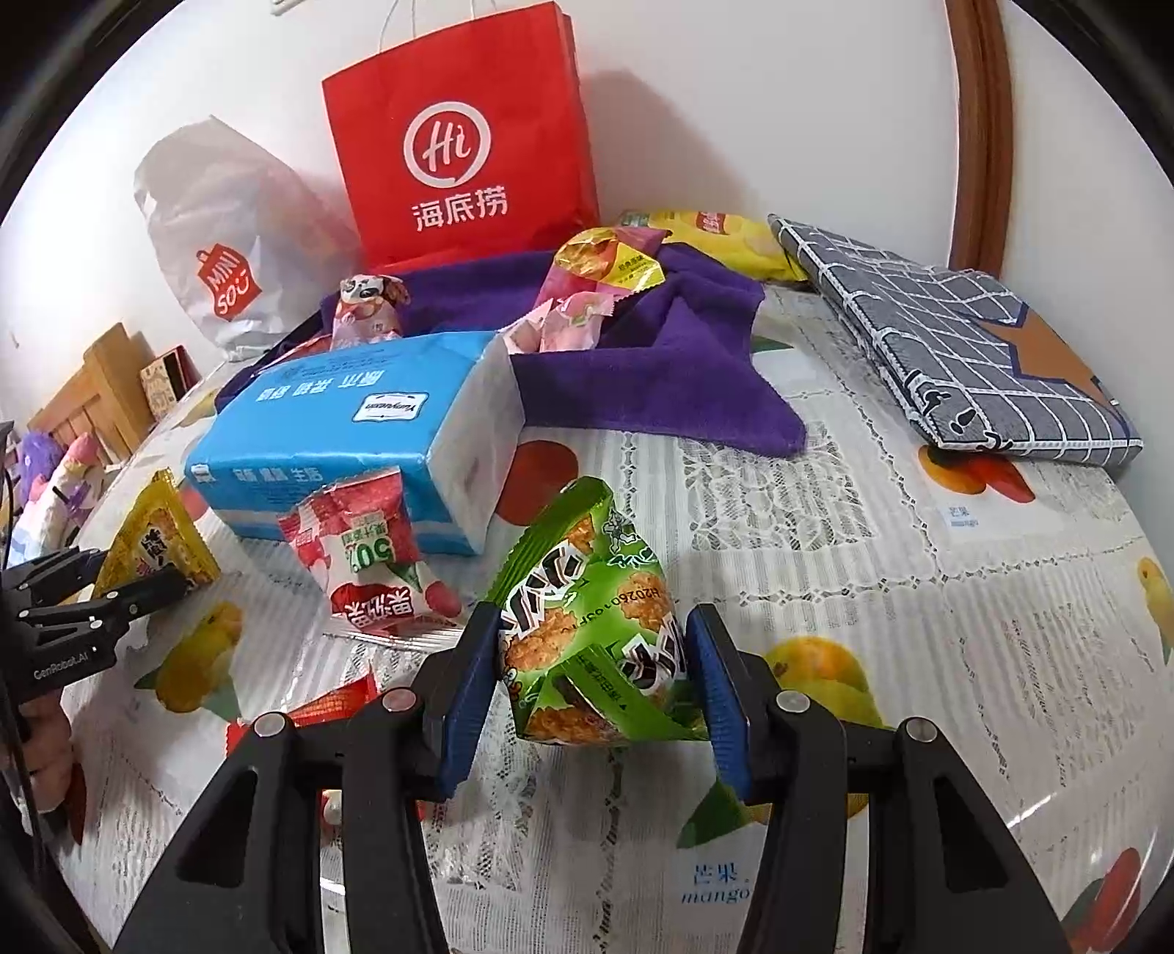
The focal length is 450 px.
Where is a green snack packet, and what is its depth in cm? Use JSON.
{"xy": [593, 647], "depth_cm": 9.1}
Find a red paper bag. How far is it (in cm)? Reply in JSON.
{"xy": [458, 130], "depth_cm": 27.0}
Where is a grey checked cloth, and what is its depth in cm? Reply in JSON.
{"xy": [976, 369], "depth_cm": 19.9}
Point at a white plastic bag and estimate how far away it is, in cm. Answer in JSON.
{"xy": [250, 249], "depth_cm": 30.0}
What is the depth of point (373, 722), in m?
0.067
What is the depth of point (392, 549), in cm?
12.7
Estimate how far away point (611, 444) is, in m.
0.207
